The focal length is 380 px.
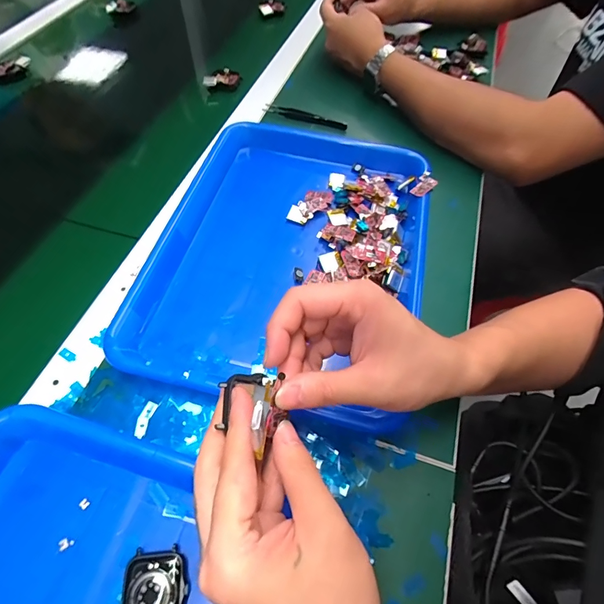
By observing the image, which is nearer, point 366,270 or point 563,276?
point 366,270

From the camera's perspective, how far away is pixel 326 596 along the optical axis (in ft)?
0.538

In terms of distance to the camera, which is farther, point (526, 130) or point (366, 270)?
point (526, 130)

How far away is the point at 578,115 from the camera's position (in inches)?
15.28

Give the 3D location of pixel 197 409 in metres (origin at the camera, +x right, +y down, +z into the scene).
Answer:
(-0.083, 0.086, 0.303)

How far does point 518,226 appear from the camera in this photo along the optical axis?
0.618 metres

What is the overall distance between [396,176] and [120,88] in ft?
3.480

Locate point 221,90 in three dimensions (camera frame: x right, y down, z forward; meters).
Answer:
(-0.118, -0.310, 0.553)

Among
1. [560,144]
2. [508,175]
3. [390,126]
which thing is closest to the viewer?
[560,144]

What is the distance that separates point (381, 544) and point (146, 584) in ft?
0.503

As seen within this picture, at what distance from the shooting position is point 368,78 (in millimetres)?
525

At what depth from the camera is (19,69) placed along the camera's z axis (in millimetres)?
555

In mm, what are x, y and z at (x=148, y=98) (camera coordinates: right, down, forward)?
(-474, -629, 1168)

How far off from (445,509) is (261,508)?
145mm

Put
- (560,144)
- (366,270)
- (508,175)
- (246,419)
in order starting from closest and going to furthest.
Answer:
1. (246,419)
2. (366,270)
3. (560,144)
4. (508,175)

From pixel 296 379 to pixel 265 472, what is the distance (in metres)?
0.058

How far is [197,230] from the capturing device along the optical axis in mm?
378

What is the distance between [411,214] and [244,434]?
30.6 cm

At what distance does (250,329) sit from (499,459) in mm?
290

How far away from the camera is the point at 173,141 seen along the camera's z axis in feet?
4.164

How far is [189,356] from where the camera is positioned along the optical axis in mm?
322

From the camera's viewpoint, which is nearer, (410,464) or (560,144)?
(410,464)

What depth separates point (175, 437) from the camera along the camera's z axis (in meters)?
0.290
